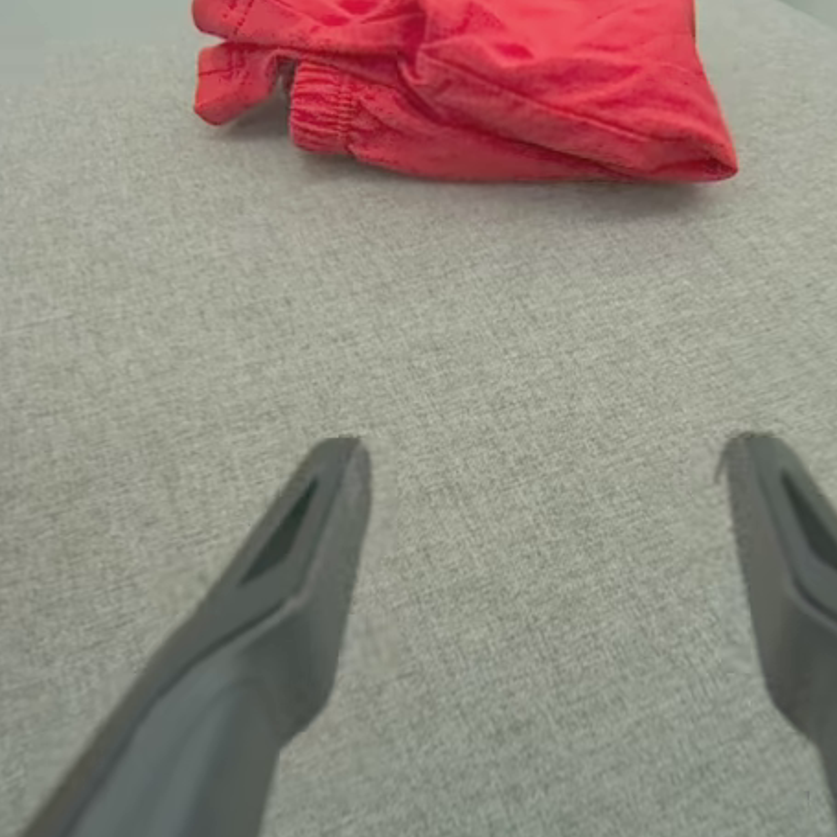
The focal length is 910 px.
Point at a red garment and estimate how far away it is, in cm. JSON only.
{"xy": [486, 37], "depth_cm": 23.9}
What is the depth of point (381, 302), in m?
0.230
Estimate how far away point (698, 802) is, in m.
0.157
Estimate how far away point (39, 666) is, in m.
0.163
